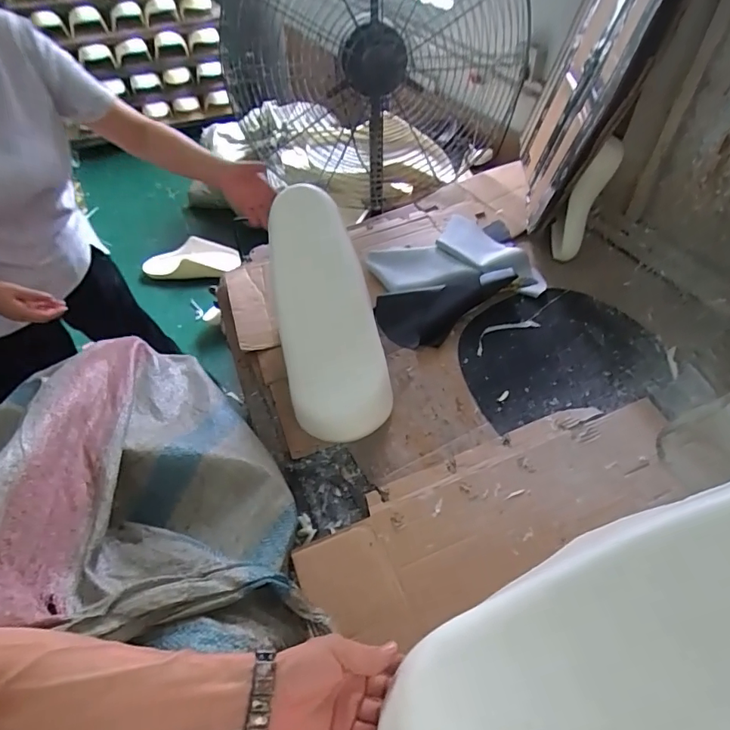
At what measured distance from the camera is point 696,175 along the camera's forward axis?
0.866 metres

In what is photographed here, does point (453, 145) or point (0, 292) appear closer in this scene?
point (0, 292)

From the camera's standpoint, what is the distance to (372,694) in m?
0.451

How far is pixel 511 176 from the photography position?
1.203 meters

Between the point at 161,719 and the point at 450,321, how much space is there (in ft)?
2.303

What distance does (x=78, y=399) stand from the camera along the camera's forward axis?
727 millimetres

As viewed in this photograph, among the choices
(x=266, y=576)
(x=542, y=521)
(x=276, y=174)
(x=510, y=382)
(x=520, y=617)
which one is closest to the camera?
(x=520, y=617)

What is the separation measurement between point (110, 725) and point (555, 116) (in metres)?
1.292

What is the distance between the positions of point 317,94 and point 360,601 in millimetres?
1043

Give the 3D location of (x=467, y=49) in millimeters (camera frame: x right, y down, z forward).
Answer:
(233, -719, 1094)

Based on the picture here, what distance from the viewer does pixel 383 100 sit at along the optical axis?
1133 mm

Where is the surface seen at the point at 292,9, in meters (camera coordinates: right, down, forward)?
(-0.154, -0.760, 1.026)

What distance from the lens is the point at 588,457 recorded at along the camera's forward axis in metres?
0.718

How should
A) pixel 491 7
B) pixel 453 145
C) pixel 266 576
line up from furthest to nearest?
pixel 453 145, pixel 491 7, pixel 266 576

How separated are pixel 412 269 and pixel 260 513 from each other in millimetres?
552

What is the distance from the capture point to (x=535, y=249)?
40.63 inches

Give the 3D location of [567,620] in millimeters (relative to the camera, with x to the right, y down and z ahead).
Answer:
(169, 213, 401)

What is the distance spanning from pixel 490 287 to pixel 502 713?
0.692 meters

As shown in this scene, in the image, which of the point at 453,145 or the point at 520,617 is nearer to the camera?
the point at 520,617

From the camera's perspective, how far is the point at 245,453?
0.741 metres

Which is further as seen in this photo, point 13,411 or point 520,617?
point 13,411

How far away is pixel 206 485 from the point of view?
0.700 meters

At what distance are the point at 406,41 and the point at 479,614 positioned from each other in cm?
111.2
